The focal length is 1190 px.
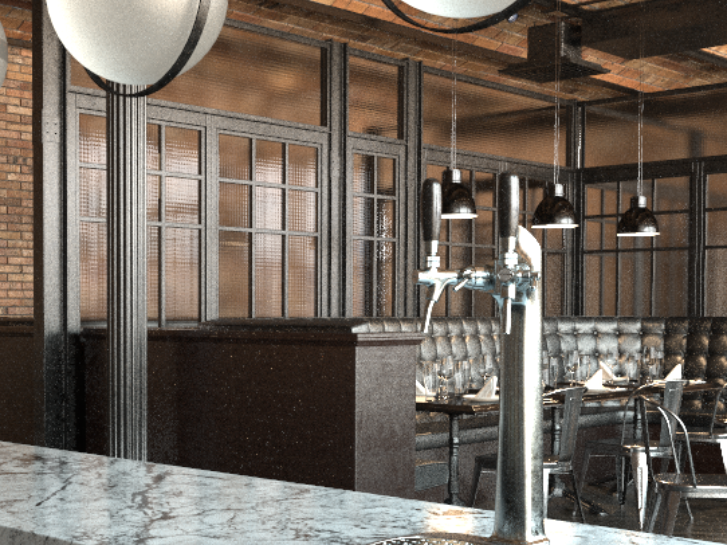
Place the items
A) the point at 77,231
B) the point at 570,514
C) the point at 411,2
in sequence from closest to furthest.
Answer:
the point at 411,2
the point at 77,231
the point at 570,514

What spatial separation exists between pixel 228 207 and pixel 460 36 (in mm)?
3482

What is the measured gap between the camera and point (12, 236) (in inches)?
397

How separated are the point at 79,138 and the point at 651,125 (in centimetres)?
548

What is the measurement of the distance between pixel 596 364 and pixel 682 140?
2010 mm

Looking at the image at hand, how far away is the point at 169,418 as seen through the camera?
234 inches

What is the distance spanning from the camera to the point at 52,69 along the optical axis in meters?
6.46

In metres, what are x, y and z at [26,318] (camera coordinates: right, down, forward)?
(-2.11, 0.28, 7.28)

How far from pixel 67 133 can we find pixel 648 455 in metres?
3.46

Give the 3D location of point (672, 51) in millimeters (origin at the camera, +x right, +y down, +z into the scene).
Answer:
(2316, -1655, 9448)

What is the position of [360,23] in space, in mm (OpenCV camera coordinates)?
(-42, -2109, 10349)

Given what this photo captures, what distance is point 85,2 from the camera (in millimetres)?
2078

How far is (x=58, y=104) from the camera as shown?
21.3 feet

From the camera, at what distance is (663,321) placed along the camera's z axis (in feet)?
32.1

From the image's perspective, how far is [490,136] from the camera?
9.76m

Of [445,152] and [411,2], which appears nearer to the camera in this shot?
[411,2]

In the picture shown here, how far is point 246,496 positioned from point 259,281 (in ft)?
18.0

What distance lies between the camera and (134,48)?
211 cm

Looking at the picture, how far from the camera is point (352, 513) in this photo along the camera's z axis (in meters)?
2.06

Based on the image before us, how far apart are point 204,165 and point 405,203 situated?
201 centimetres

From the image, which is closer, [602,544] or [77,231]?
[602,544]

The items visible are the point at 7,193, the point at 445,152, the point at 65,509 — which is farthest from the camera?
the point at 7,193

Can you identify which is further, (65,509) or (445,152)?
(445,152)
